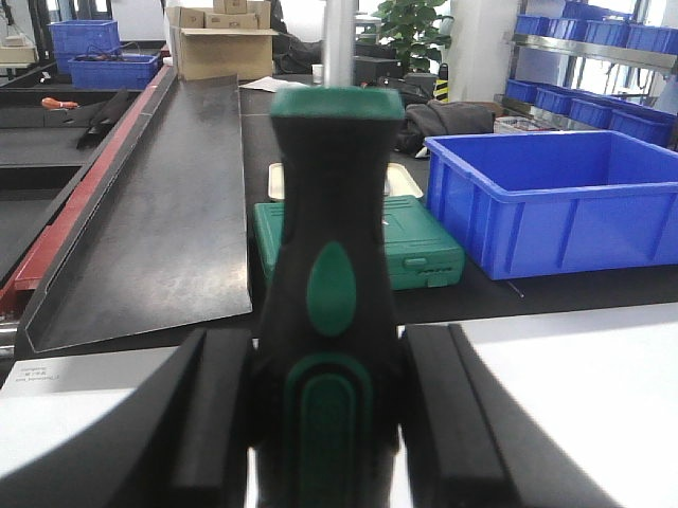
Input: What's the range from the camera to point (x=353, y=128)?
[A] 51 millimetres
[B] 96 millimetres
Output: B
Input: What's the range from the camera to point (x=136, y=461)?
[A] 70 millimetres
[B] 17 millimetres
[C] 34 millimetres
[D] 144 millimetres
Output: A
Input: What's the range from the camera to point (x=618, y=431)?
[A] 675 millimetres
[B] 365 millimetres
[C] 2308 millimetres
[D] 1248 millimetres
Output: A
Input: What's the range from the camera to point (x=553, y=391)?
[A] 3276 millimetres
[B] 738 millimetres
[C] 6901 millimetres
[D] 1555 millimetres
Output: B
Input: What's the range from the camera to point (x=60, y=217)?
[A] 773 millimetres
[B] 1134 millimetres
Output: B
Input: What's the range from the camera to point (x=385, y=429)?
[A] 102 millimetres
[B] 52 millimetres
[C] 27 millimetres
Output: A
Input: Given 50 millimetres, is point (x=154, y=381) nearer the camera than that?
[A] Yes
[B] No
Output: B
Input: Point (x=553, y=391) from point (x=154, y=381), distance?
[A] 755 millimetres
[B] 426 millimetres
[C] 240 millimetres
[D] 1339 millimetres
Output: A
